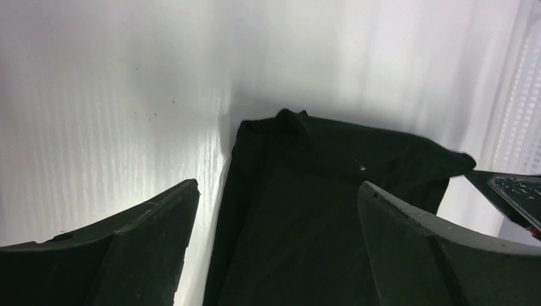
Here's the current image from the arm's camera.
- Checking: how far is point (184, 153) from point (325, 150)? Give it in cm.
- 12.0 cm.
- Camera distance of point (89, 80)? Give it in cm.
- 15.2 cm.
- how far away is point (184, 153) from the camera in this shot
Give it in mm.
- 191 mm.
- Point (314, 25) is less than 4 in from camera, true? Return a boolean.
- False
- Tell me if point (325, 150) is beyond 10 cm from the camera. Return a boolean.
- True
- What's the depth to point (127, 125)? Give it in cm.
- 16.8 cm.
